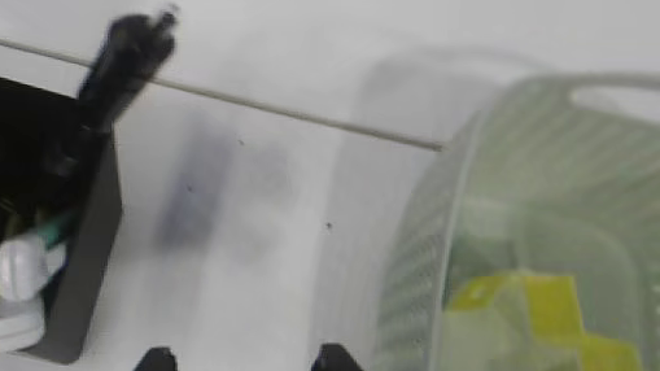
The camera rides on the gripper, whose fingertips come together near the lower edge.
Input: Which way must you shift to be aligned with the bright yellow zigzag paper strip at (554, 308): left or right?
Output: right
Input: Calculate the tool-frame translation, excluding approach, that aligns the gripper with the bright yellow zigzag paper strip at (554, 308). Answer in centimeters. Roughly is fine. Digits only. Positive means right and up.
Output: [14, -7]
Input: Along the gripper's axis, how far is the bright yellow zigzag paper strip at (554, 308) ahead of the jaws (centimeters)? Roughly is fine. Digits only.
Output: 13
